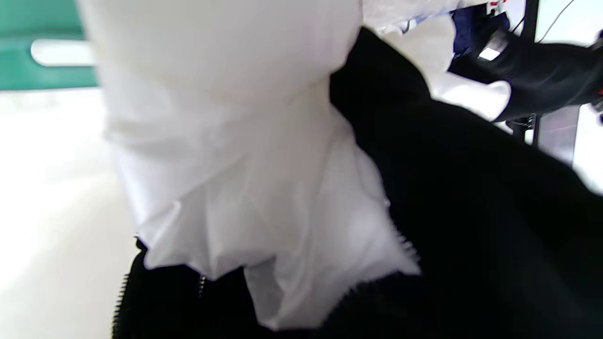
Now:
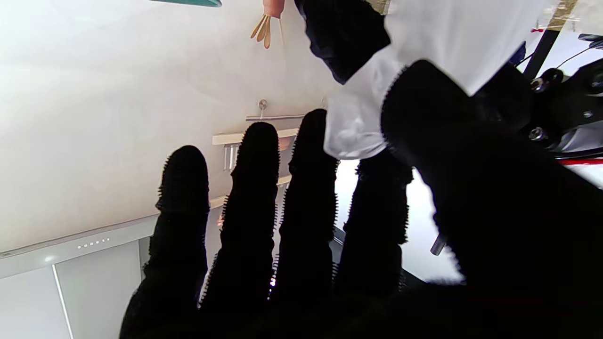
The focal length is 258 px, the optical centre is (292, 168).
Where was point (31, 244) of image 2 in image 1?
out of view
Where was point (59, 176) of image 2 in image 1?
[105, 288]
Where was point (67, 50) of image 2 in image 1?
[89, 157]
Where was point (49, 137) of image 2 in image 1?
[87, 250]
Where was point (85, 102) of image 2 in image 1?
[116, 203]
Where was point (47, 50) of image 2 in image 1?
[70, 162]
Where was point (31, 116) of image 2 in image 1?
[66, 234]
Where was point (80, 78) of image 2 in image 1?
[107, 181]
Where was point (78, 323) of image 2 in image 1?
out of view
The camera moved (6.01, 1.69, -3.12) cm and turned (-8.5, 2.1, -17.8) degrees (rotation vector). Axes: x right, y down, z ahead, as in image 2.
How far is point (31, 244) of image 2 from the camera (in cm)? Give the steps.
Same point in image 1: out of view, so can't triangulate
Depth by eye ≈ 49.8 cm
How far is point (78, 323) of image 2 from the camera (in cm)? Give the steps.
Same point in image 1: out of view, so can't triangulate
Depth by eye ≈ 60.9 cm
